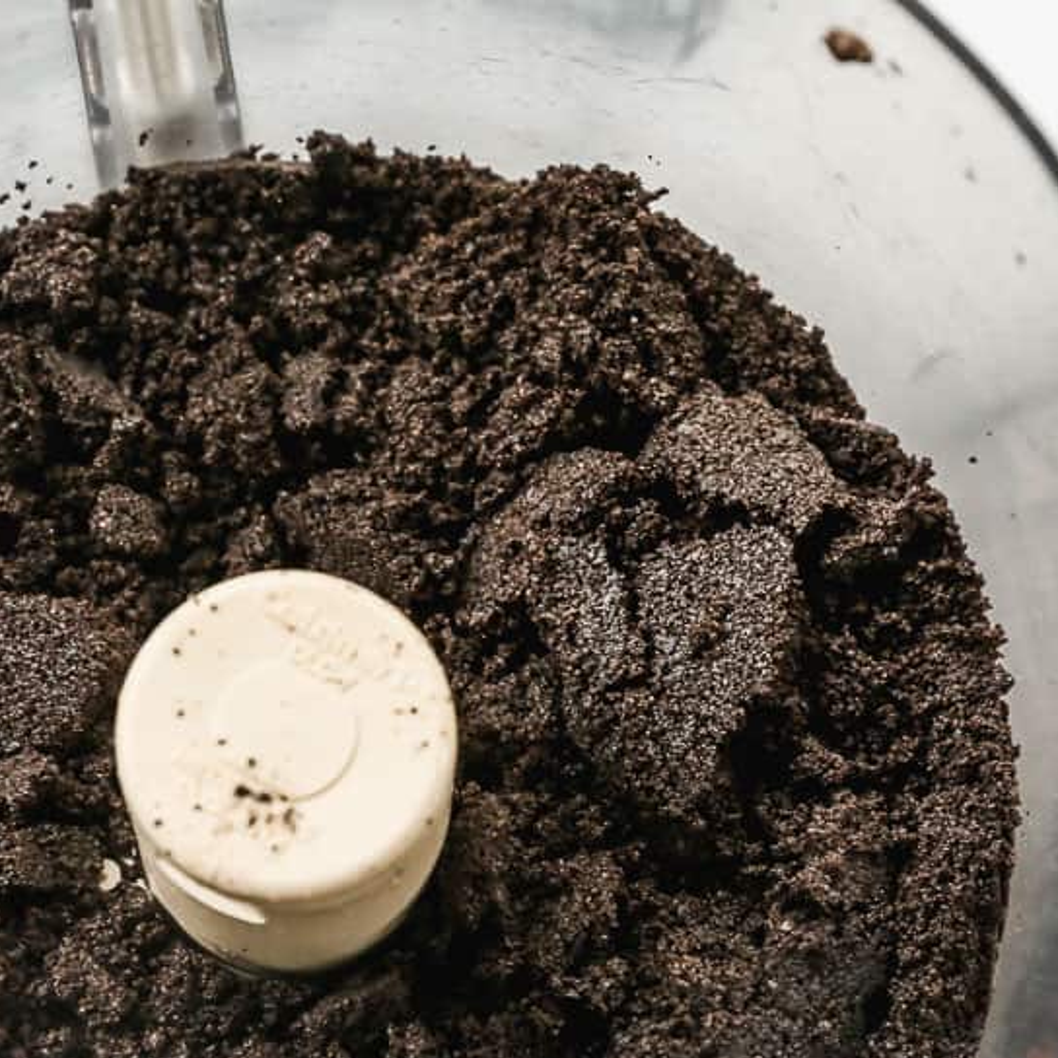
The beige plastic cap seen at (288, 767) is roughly 1.5 inches across.
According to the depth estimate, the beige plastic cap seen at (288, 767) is 16.1 inches from the camera.
